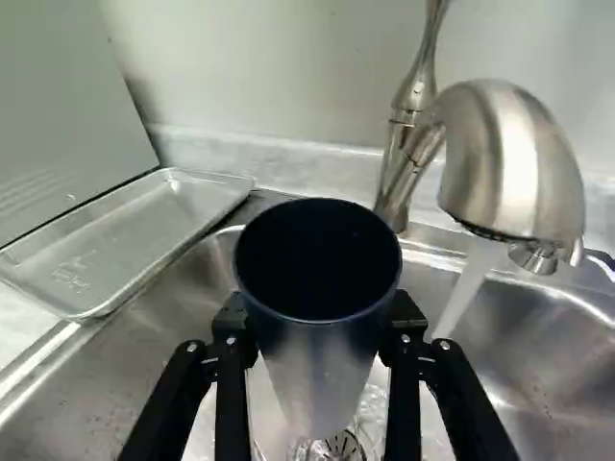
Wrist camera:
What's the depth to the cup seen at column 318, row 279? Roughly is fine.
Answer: Around 0.18 m.
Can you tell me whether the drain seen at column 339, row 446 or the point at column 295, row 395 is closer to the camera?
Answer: The point at column 295, row 395.
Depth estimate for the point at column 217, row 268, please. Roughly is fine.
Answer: Around 0.37 m.
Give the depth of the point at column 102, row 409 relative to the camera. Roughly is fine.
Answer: Around 0.25 m.
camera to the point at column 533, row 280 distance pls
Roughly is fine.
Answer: Around 0.28 m.
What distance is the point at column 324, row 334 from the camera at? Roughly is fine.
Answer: Around 0.09 m.
